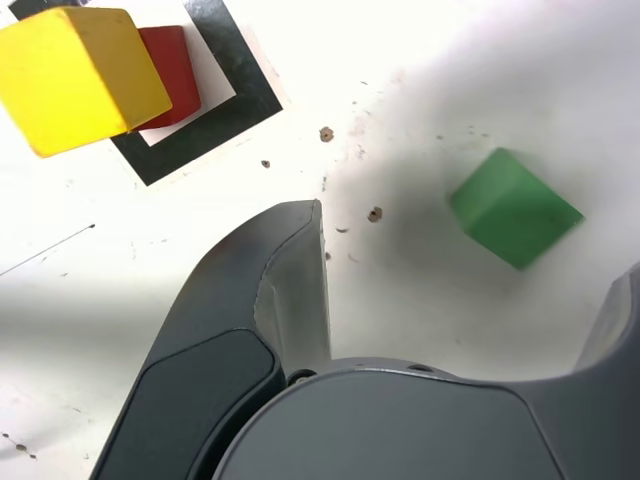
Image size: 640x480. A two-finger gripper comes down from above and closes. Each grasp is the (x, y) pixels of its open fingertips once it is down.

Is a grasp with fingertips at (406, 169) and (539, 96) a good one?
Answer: No

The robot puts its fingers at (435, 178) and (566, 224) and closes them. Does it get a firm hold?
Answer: Yes

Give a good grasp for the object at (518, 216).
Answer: [[482, 255], [529, 132]]

